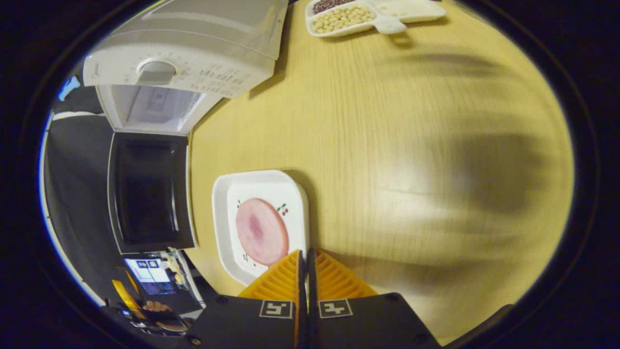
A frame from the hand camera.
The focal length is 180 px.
How far does the surface at (389,139) lie from the point of view of this shot? -> 10.5 centimeters
At what distance from the camera does the surface at (209,189) appear? -> 30.3 centimeters
For this image, determine the depth of the surface at (269,186). -> 17.1 centimeters
Between the surface at (354,301) and the surface at (209,189), how far is it? -> 32.4 centimeters
Give the 3D distance separating the surface at (402,257) and the surface at (269,186). -> 13.5 centimeters
Checking: how far is the surface at (348,103) from my camera right now? -> 12.3 centimeters
